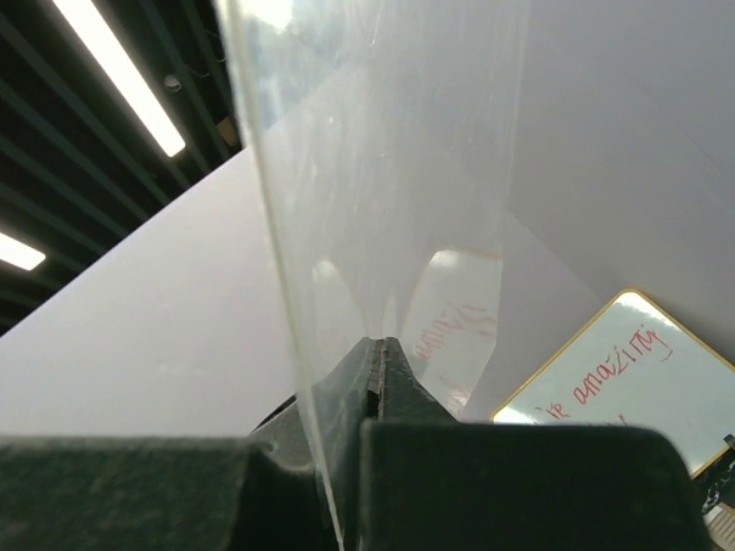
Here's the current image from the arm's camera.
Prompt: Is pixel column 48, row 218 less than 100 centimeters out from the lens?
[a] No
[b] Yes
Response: a

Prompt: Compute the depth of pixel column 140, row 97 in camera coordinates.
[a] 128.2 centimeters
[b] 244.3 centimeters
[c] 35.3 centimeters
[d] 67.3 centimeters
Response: b

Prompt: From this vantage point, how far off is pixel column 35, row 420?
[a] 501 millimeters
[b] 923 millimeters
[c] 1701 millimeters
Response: b

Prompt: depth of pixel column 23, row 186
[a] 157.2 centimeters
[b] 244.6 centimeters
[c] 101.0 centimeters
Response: b

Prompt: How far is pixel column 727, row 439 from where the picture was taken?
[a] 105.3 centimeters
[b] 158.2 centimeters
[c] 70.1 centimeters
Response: c

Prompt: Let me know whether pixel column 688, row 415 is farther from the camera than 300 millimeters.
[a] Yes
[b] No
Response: a

